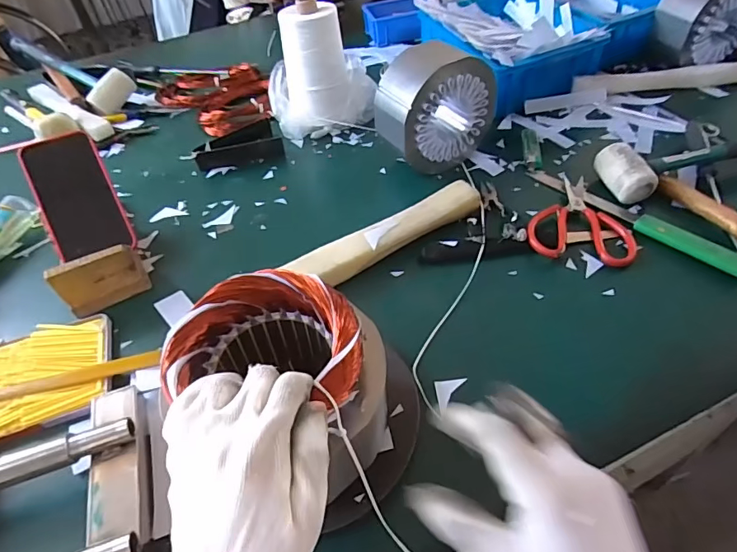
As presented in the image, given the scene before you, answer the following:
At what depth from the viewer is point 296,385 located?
0.258m

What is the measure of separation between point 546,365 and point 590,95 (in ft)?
1.532

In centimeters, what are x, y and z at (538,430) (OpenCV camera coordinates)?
(9.3, 8.4, 25.7)

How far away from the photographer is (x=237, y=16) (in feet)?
4.052

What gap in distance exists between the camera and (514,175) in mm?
631

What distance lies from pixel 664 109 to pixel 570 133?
141 millimetres

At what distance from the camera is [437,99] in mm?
562

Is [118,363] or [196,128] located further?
[196,128]

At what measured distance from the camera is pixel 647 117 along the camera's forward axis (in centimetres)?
68.0

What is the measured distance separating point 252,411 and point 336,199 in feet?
1.368

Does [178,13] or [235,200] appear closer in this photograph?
[235,200]

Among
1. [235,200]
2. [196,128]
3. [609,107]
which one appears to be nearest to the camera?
[235,200]

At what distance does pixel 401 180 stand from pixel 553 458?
1.512 ft

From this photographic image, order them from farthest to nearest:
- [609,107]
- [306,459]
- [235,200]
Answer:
[609,107] → [235,200] → [306,459]

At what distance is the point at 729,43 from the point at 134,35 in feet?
8.596

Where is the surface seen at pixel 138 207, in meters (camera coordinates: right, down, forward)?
(-0.314, -0.094, 0.642)

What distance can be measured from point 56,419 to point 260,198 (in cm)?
34.7

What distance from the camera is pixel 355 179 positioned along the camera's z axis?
2.149ft

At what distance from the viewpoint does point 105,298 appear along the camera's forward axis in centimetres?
51.8

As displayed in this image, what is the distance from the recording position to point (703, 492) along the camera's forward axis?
956mm

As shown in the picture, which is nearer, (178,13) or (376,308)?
(376,308)

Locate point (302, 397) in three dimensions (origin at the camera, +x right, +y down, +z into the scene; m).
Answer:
(-0.036, 0.067, 0.259)

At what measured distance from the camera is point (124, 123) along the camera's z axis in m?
0.794
